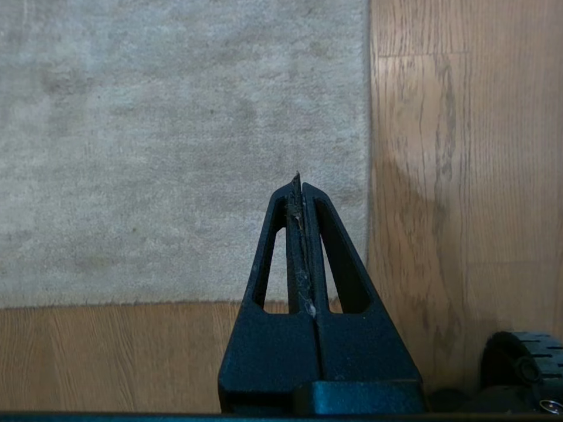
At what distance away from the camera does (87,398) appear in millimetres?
594

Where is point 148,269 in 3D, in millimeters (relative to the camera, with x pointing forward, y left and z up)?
(561, 201, -88)

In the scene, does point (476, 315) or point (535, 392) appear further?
point (476, 315)

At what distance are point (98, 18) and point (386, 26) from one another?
1.319 ft

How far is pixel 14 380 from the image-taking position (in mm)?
593

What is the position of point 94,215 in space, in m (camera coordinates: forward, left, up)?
(0.554, 0.280, -0.007)

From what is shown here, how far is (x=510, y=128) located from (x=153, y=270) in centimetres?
55.8

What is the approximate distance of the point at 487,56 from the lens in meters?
0.539

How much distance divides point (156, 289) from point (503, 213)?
526 mm

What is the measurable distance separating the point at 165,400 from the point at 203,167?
1.231 ft

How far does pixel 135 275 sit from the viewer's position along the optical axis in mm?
562

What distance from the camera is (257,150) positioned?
543mm

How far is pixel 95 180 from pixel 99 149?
4.7cm

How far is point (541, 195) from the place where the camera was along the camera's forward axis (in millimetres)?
562

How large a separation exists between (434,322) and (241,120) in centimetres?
41.9

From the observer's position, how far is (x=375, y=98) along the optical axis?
0.546 metres

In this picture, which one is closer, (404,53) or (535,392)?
(535,392)

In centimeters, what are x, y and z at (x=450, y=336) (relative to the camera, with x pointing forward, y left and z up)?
(58.7, -25.8, -19.2)

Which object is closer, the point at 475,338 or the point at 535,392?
the point at 535,392

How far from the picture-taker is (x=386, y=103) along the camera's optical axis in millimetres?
547

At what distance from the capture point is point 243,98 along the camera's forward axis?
1.757 ft
